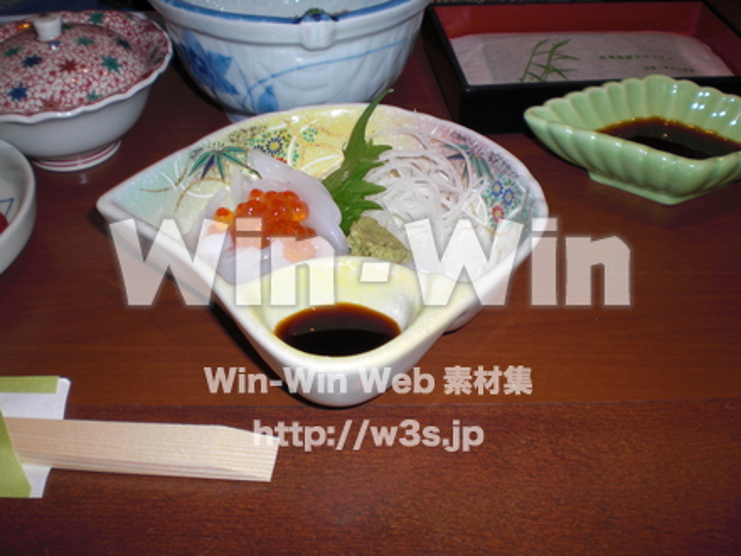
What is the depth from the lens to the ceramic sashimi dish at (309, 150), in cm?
35.3
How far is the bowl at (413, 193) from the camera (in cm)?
35.3
